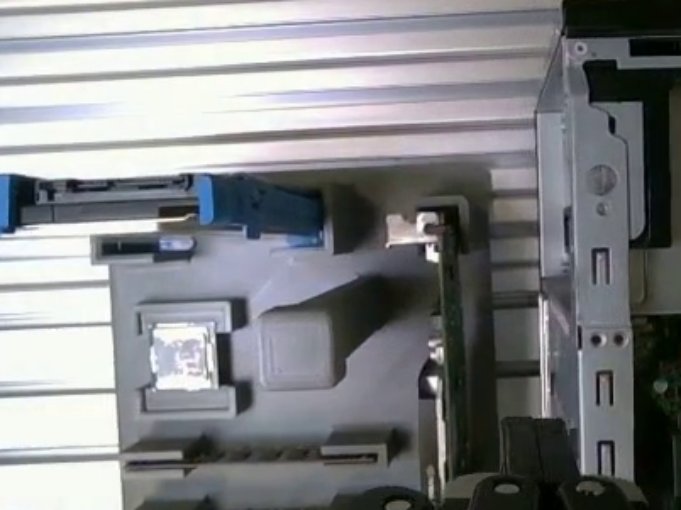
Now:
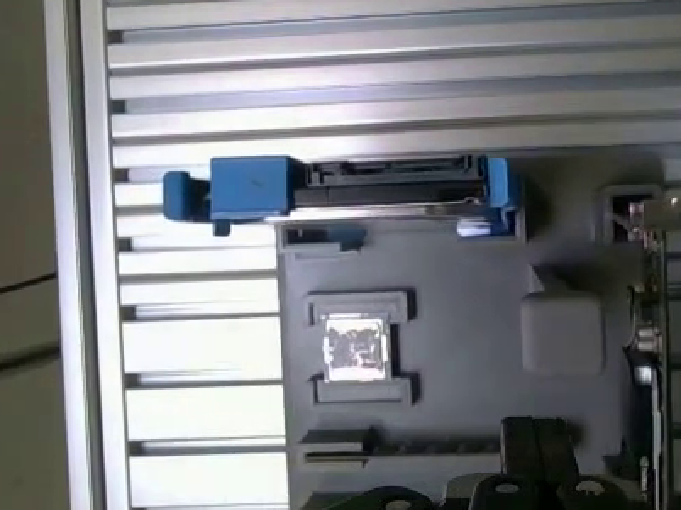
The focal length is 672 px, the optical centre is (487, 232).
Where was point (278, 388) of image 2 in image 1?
[112, 397]
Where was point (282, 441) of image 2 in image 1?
[115, 449]
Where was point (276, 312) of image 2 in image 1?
[109, 322]
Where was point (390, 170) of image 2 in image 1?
[114, 188]
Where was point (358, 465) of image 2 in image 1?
[180, 473]
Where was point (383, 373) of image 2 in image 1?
[209, 382]
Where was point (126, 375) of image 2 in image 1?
out of view
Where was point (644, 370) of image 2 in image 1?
[432, 379]
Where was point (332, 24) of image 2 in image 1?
[163, 37]
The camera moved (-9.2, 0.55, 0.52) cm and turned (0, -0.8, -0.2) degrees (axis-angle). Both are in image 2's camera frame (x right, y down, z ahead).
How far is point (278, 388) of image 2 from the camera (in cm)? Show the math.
Match in image 1: (112, 397)
Lens distortion: small
Corrected for the turn = (112, 397) rotated by (0, 0.8, 0.2) degrees = (124, 394)
Disparity in x = 124 - 278 = -154 px
Pixels from centre = 124 - 487 = -363 px
Depth = (focal length * move right - pixels from centre * move ahead) / disparity = (672 * (-9.2) - (-363) * 0.52) / (-154) = (-6182.4 - (-188.76)) / (-154) = -5993.64 / (-154) = 38.9 cm
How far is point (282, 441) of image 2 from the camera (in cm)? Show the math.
Match in image 1: (115, 449)
Lens distortion: small
Corrected for the turn = (115, 449) rotated by (0, 0.8, 0.2) degrees = (126, 446)
Disparity in x = 126 - 282 = -156 px
Pixels from centre = 126 - 487 = -361 px
Depth = (focal length * move right - pixels from centre * move ahead) / disparity = (672 * (-9.2) - (-361) * 0.52) / (-156) = (-6182.4 - (-187.72)) / (-156) = -5994.68 / (-156) = 38.4 cm
